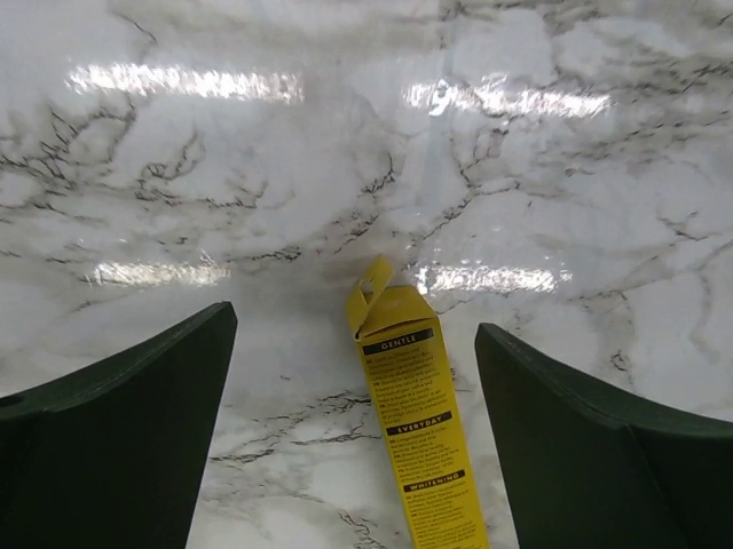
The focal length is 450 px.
So is the carton at <393, 323> left of the fingers, or right of them?
right
Project the fingertip-to-carton at <393, 323> vector onto the approach axis: how long is it, in millimeters? Just the number.
13
